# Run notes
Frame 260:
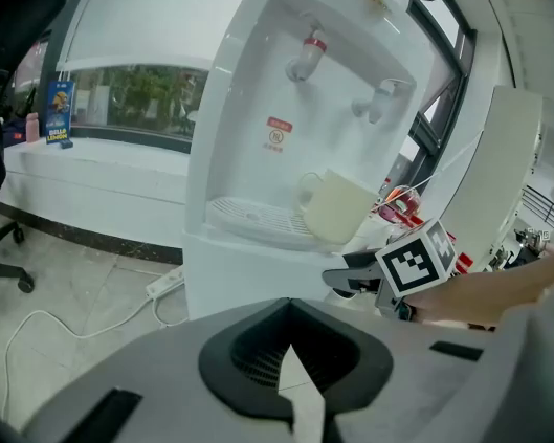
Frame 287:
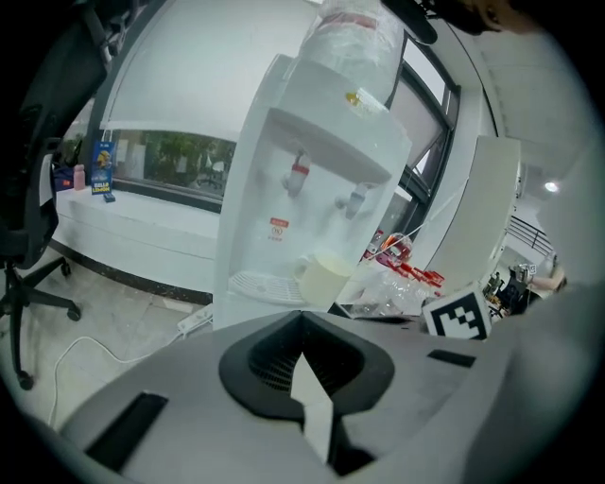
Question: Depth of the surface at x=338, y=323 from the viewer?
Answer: About 3.4 inches

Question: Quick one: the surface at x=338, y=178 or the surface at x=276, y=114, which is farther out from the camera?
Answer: The surface at x=338, y=178

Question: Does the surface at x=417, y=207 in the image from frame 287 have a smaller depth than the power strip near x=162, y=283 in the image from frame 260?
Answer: No

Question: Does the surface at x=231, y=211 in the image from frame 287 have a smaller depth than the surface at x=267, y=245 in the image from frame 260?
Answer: Yes

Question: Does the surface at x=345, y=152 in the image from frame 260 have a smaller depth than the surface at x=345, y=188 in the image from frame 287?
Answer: Yes

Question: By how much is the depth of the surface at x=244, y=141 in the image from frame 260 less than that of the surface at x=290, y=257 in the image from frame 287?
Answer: 3.8 inches

